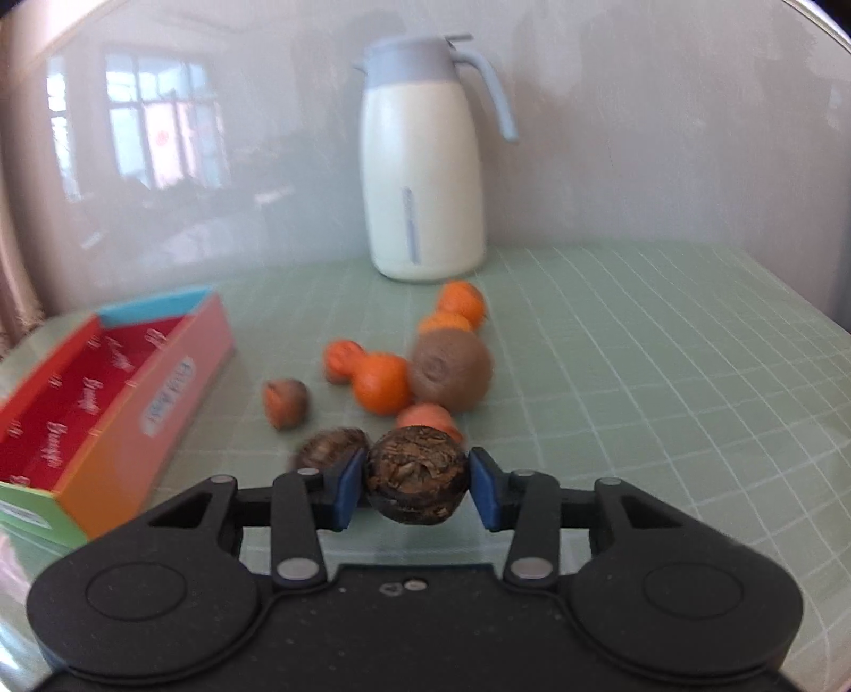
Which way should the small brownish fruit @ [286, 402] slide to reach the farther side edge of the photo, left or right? Right
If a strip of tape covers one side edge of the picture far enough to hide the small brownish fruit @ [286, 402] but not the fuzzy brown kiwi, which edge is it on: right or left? Left
